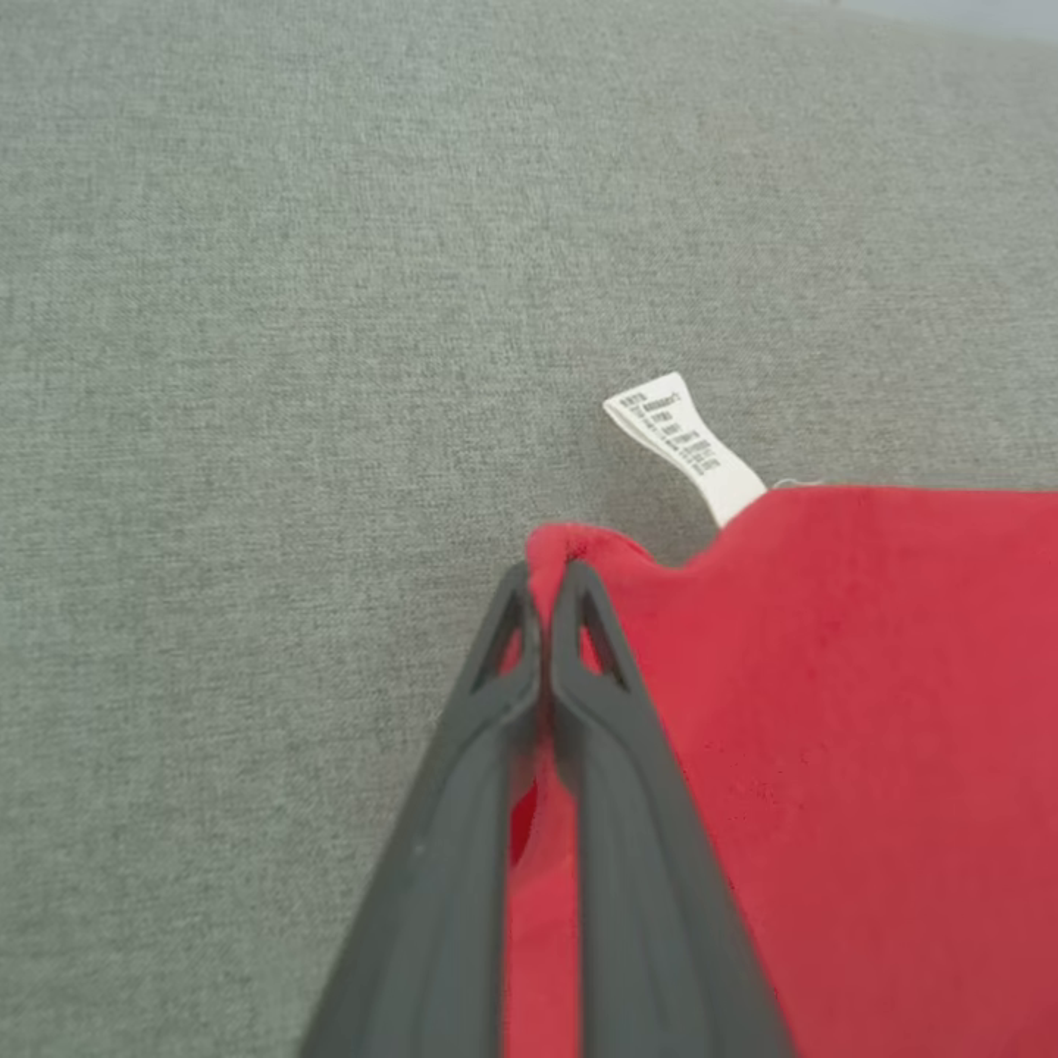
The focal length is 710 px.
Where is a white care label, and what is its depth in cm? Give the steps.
Location: (684, 447)
Edge pixels: (638, 387), (738, 511)
Size in the image = √((738 - 638)² + (511 - 387)²) = 159 px
Real size ≈ 3.6 cm
Distance = focal length × real size / size in the image = 710 × 3.6 / 159 = 16.1 cm
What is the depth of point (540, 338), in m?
0.169
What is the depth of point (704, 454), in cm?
16.0
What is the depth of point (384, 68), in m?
0.191
